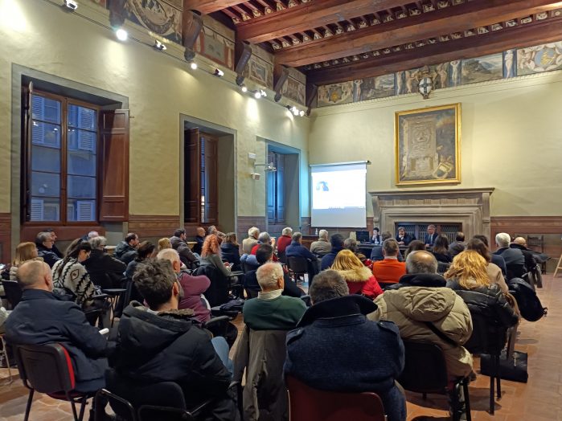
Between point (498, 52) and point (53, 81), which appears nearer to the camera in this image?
point (53, 81)

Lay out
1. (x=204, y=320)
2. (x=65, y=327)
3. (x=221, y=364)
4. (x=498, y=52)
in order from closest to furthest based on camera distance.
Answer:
(x=221, y=364)
(x=65, y=327)
(x=204, y=320)
(x=498, y=52)

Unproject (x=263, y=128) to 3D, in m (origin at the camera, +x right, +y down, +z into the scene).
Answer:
(-0.48, -2.20, 11.16)

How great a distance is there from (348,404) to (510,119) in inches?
428

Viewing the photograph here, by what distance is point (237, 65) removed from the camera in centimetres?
1004

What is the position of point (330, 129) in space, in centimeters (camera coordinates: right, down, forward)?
(154, -254, 1297)

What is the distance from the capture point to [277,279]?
8.09 feet

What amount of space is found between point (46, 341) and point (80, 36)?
242 inches

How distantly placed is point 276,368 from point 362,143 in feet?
35.8

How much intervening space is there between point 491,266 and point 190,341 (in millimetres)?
3001

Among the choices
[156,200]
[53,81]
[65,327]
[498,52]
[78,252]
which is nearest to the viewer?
[65,327]

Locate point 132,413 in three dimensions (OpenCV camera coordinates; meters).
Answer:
(-0.61, 0.84, 1.70)

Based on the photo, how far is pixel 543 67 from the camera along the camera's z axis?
1011cm

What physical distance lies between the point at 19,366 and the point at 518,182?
36.7ft

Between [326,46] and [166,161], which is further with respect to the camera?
[326,46]

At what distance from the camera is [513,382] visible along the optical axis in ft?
11.1

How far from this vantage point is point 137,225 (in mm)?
7682

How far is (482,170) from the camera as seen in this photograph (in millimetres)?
10855

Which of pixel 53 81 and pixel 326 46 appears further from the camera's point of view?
pixel 326 46

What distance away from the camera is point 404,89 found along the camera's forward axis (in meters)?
11.8

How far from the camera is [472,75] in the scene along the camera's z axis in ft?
35.9

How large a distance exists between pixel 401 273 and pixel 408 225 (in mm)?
7882

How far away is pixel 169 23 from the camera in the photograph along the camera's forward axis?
828cm
